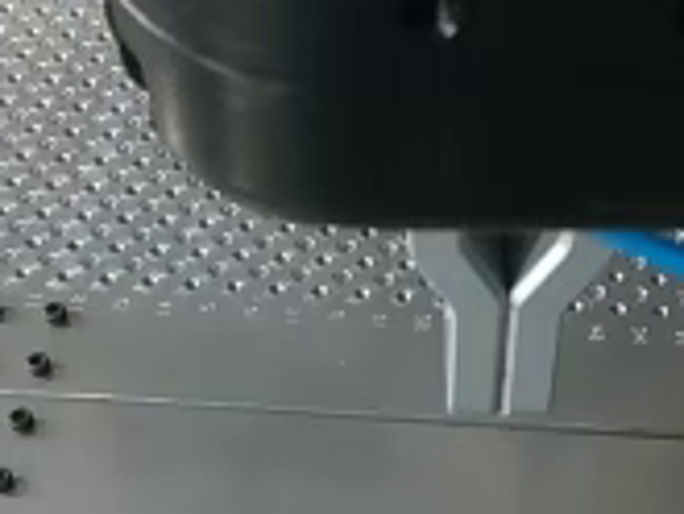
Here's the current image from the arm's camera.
Pixel (18, 283) has a depth from the camera of sixty centimetres.
The 3D distance between pixel (134, 246) and pixel (26, 437) comes to twelve centimetres.
The distance between the lens and pixel (346, 420) is fifty-four centimetres.
In this image, the depth of pixel (420, 317) is roughly fifty-eight centimetres.
Looking through the camera, pixel (196, 275) is about sixty centimetres away.
Pixel (346, 420) and pixel (196, 275) sit about eleven centimetres from each other.
The Euclidean distance from pixel (420, 317) to pixel (39, 283) measures eighteen centimetres.
